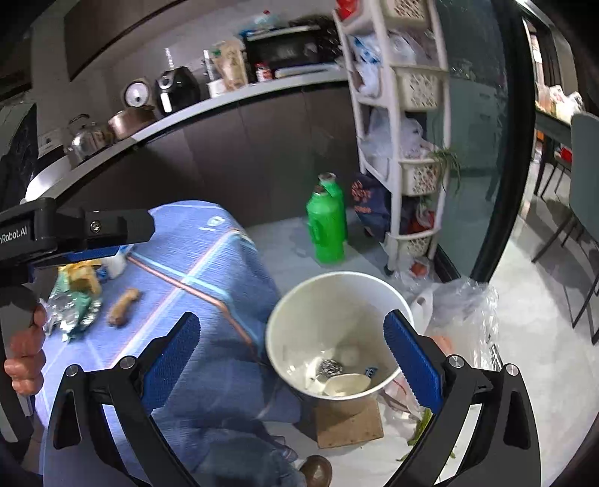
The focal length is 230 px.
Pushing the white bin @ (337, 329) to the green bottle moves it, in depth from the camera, farther
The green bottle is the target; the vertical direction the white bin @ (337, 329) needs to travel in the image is up.
